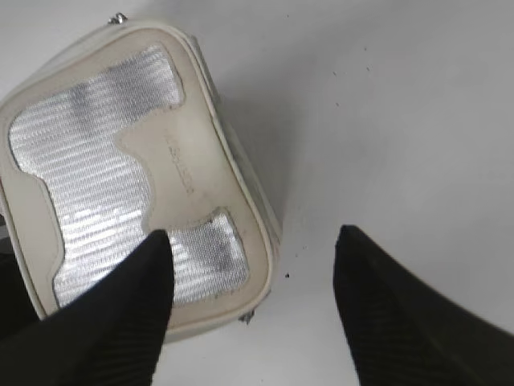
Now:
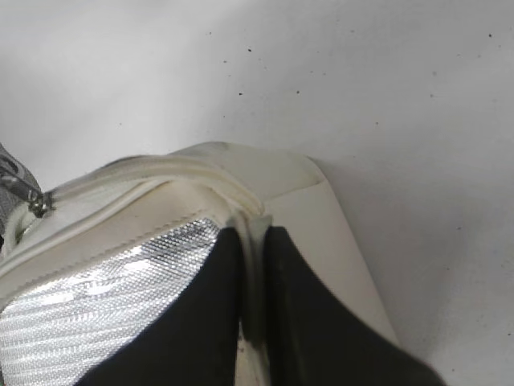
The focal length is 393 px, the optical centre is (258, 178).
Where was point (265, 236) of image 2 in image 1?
on the gripper
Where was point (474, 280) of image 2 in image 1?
[311, 154]
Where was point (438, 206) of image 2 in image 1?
[288, 116]
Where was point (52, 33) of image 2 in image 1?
[17, 28]
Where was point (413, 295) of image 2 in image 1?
[280, 170]
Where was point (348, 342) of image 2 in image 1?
on the gripper
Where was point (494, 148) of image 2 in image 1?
[313, 81]
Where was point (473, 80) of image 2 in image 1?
[299, 46]
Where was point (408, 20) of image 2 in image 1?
[263, 17]
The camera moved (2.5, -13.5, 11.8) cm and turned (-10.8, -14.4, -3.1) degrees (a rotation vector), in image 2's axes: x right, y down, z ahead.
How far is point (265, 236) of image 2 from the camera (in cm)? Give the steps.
Match in image 1: it moves with the camera, so can't triangulate
Depth by eye ≈ 11.0 cm
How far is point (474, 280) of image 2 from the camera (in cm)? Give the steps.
Match in image 1: (311, 154)
Lens distortion: small
Corrected for the turn = (311, 154) rotated by (10.8, 14.4, 3.1) degrees = (425, 79)
Disparity in y = 79 - 280 = -201 px
Pixels from centre = 79 - 178 = -99 px
Depth = (focal length · move down - pixels from centre · move ahead) / disparity = (393 · (-13.5) - (-99) · 11.8) / (-201) = (-5305.5 - (-1168.2)) / (-201) = -4137.3 / (-201) = 20.6 cm
